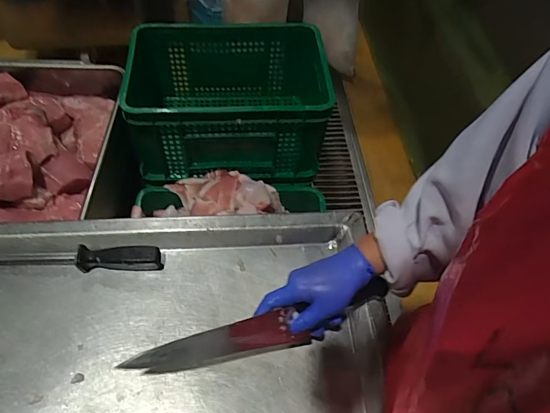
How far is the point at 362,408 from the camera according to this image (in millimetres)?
520

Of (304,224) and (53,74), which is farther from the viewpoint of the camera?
(53,74)

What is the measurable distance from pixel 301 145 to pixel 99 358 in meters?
0.740

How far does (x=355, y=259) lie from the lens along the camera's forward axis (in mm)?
522

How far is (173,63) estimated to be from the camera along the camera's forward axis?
1205 mm

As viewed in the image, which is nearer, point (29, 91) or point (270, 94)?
point (29, 91)

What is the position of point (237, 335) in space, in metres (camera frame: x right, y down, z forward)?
(-0.048, 0.164, 0.508)

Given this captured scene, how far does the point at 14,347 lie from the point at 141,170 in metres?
0.651

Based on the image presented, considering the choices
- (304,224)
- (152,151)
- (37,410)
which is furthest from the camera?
(152,151)

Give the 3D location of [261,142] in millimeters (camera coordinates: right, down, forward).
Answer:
(-37, -167, 1066)

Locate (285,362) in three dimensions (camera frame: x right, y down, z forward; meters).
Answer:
(0.014, 0.215, 0.554)

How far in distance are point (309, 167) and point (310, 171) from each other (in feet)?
0.049

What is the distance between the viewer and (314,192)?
1164 mm

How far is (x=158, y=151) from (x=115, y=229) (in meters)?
0.469

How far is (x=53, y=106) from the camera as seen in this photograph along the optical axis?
1.069 meters

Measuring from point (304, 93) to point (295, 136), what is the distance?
0.402 m

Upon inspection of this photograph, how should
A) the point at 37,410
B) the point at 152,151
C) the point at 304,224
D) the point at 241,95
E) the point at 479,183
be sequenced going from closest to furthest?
the point at 479,183 → the point at 37,410 → the point at 304,224 → the point at 152,151 → the point at 241,95

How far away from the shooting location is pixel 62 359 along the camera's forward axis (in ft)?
1.744

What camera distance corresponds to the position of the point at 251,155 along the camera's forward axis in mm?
1111

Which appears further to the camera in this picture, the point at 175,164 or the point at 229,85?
the point at 229,85

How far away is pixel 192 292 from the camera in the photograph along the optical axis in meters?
0.601

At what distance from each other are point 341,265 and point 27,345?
44.4 cm

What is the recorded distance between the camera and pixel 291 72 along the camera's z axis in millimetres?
1326
